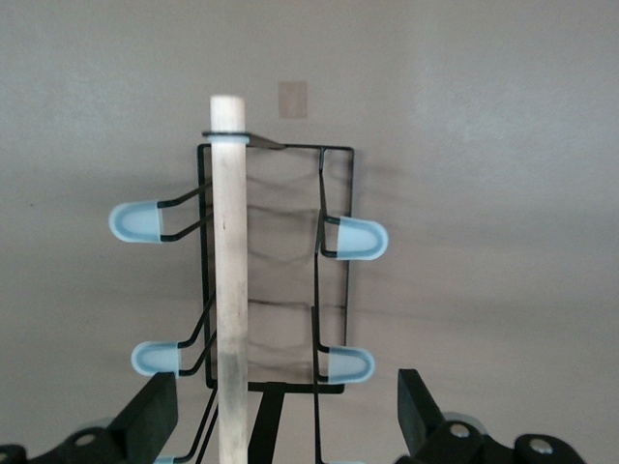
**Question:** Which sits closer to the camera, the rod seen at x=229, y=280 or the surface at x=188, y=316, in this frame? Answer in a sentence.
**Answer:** Comparing the rod seen at x=229, y=280 with the surface at x=188, y=316, the nearer to the camera is the rod seen at x=229, y=280.

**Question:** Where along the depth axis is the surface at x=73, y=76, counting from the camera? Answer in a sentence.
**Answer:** Looking through the camera, the surface at x=73, y=76 is about 31.1cm away.

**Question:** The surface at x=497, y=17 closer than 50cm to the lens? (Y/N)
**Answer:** Y

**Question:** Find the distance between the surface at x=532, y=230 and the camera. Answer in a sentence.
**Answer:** From the lens, the surface at x=532, y=230 is about 32.5cm away.

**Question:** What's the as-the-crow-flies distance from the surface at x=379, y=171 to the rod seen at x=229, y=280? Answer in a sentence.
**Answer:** Going straight from the surface at x=379, y=171 to the rod seen at x=229, y=280 covers 20.1cm.

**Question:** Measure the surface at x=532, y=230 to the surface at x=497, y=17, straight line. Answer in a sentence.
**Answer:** The direct distance between the surface at x=532, y=230 and the surface at x=497, y=17 works out to 17.6cm.

